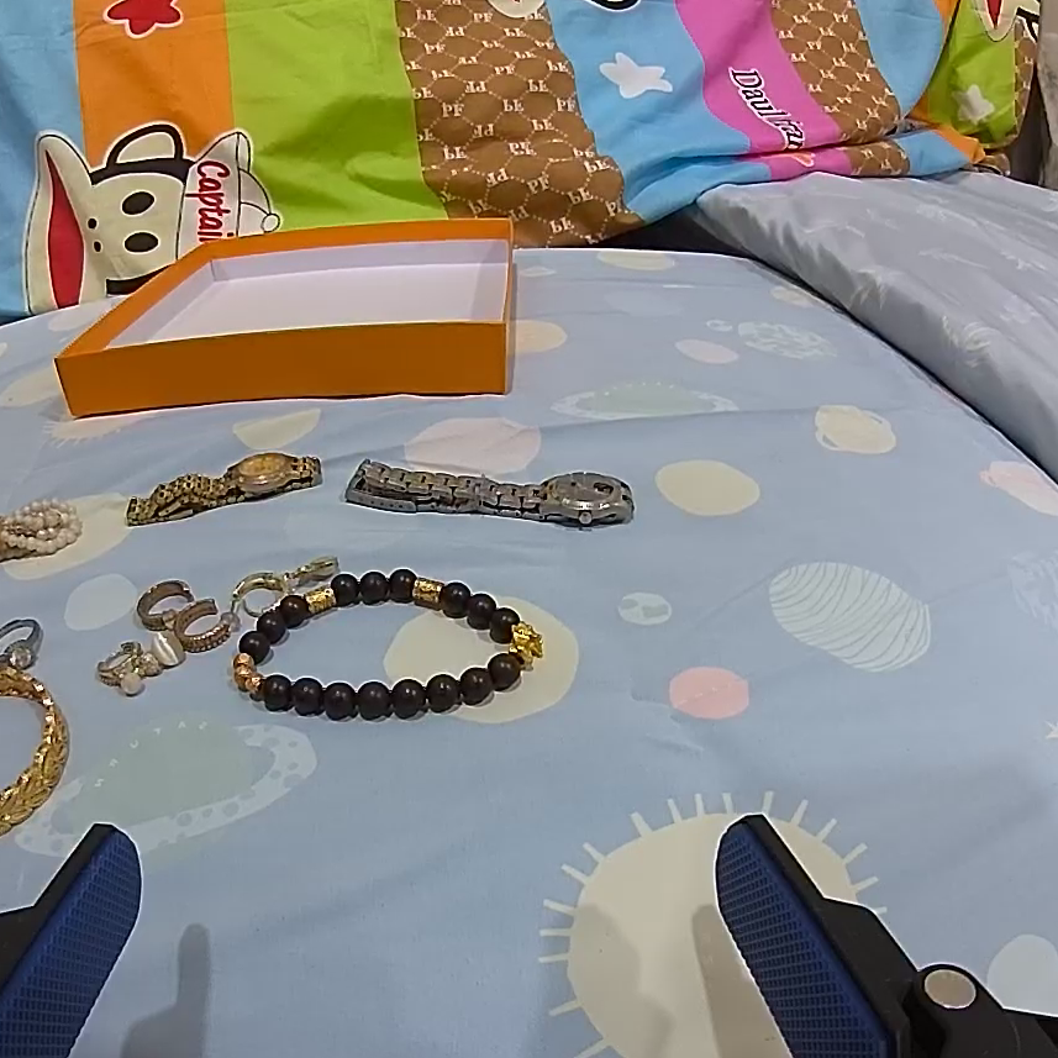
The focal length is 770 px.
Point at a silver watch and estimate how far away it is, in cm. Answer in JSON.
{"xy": [580, 501], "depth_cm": 23.5}
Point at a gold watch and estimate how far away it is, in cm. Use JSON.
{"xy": [264, 473], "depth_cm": 26.0}
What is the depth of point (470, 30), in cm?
52.4
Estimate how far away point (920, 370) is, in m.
0.319
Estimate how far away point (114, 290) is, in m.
0.539
